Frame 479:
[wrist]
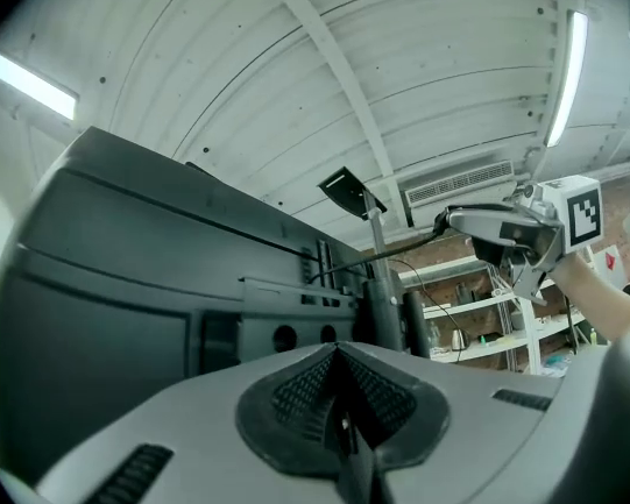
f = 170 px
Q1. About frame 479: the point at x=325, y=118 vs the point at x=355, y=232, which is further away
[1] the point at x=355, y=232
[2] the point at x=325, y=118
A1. [1]

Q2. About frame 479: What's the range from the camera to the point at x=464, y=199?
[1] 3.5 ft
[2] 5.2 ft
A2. [2]

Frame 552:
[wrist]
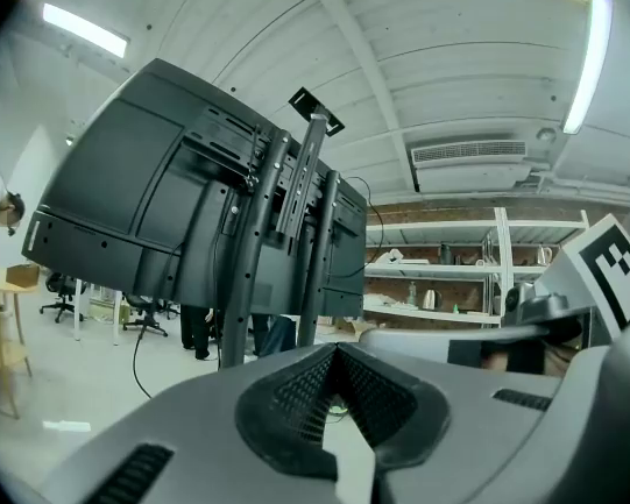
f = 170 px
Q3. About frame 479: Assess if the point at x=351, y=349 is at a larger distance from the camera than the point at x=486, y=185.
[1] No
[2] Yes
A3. [1]

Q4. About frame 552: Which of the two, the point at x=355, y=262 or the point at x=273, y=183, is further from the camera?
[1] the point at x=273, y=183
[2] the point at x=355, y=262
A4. [2]

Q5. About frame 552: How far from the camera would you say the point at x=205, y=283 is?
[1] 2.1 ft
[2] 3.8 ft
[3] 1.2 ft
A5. [3]

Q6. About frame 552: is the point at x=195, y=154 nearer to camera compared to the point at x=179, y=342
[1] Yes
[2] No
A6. [1]

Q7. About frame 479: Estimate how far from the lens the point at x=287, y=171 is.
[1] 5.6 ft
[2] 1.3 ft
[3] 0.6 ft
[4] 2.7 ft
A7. [1]

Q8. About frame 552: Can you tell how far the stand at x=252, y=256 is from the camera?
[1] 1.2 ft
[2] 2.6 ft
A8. [1]

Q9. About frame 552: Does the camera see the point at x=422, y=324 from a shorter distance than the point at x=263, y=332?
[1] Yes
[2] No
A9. [1]

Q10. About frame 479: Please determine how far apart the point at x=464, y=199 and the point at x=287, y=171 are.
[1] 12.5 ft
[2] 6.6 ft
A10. [2]

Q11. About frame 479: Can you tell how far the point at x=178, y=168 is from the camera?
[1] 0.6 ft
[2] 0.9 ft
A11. [2]

